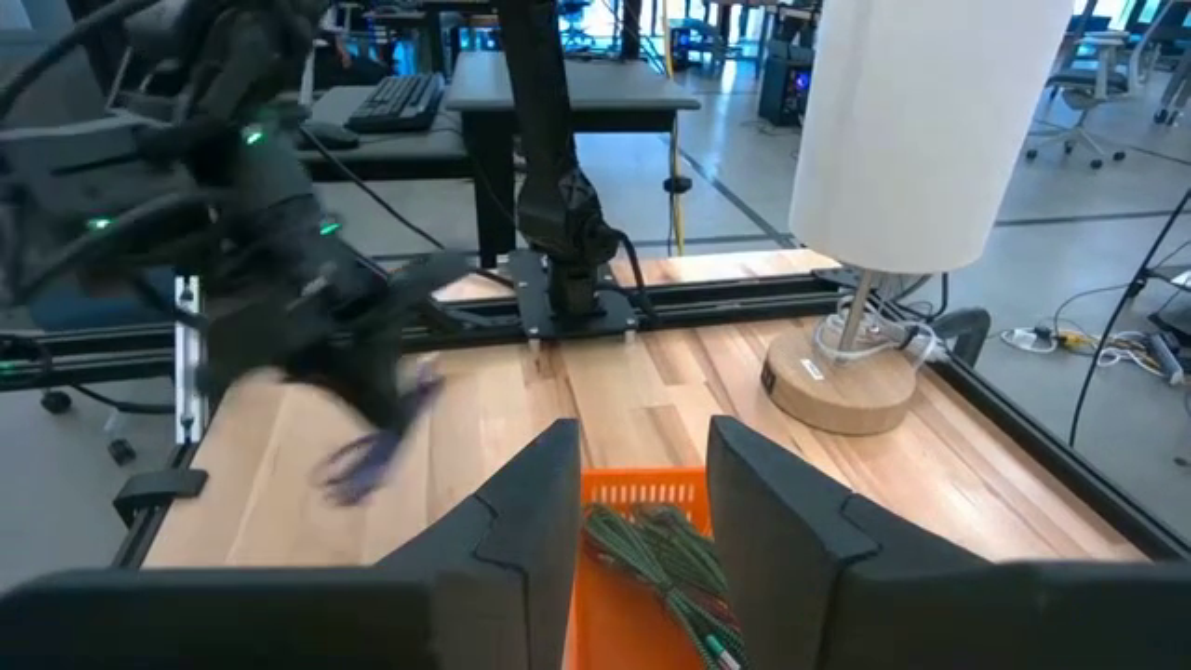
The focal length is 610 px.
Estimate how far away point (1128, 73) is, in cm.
445.7
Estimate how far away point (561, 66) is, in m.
0.523
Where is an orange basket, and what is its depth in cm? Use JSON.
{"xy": [626, 635], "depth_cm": 38.1}
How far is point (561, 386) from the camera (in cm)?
60.6
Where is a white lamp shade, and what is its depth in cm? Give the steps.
Location: (933, 66)
Opposite edges: (808, 108), (1021, 143)
Span in the image = √((1021 - 808)² + (143 - 108)²) = 216 px
Real span ≈ 15.0 cm
Distance from the camera = focal length × real span / span in the image = 610 × 15.0 / 216 = 42.4 cm
